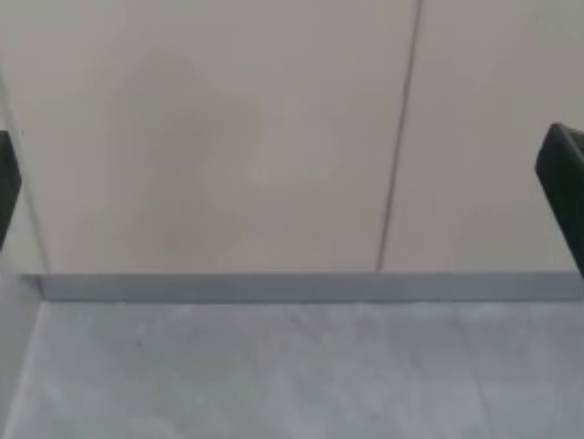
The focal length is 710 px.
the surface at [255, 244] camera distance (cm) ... 82.0
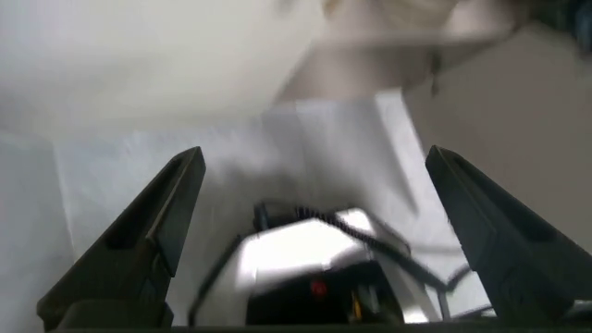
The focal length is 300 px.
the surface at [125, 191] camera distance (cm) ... 65.5
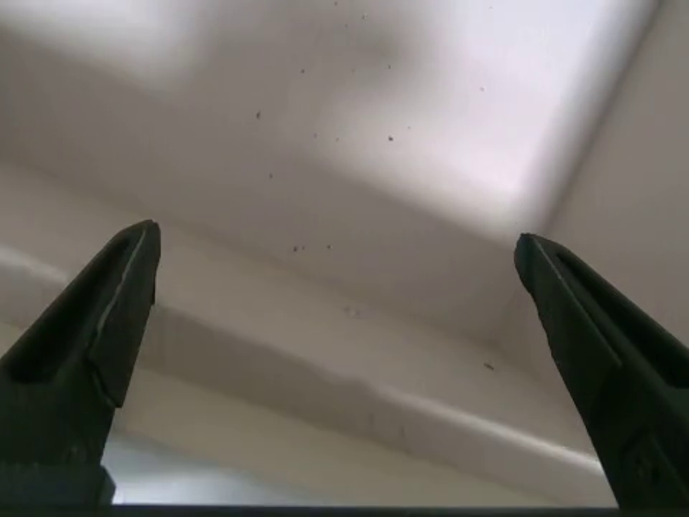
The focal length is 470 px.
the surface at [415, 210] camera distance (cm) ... 27.9
